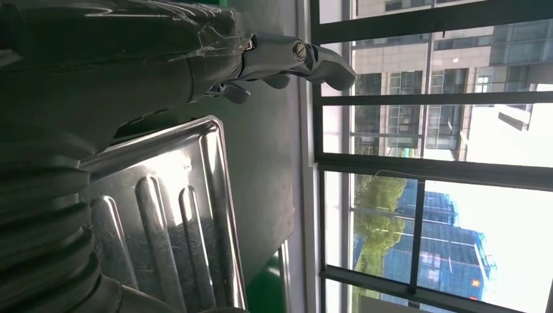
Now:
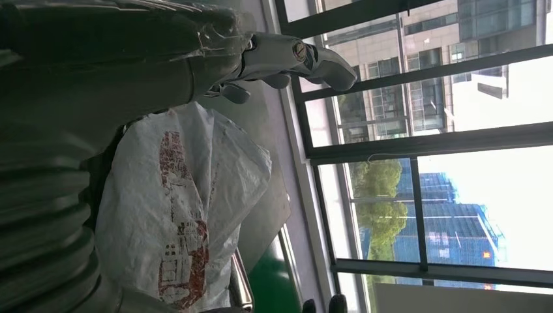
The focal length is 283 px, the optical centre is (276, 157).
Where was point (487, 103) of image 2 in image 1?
[505, 132]
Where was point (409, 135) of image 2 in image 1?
[420, 154]
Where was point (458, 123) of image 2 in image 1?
[470, 149]
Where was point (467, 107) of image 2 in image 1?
[483, 133]
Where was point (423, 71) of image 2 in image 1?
[445, 91]
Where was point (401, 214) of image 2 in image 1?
[397, 228]
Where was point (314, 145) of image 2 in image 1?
[324, 150]
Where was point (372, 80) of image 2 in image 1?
[392, 95]
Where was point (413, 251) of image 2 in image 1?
[403, 266]
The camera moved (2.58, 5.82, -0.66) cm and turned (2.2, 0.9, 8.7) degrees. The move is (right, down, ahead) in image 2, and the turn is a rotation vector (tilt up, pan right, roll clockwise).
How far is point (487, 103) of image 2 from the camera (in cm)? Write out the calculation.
Same point in image 1: (505, 132)
Lens distortion: small
With the camera's turn undone = (505, 132) rotated by (-2.2, -0.9, -8.7) degrees = (491, 110)
Disparity in y = 110 − 103 = 7 px, too small to triangulate
Depth by eye ≈ 197.2 cm
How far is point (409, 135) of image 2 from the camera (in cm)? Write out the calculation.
Same point in image 1: (420, 154)
Lens distortion: small
With the camera's turn undone = (420, 154) rotated by (-2.2, -0.9, -8.7) degrees = (413, 144)
Disparity in y = 144 − 135 = 9 px, too small to triangulate
Depth by eye ≈ 225.3 cm
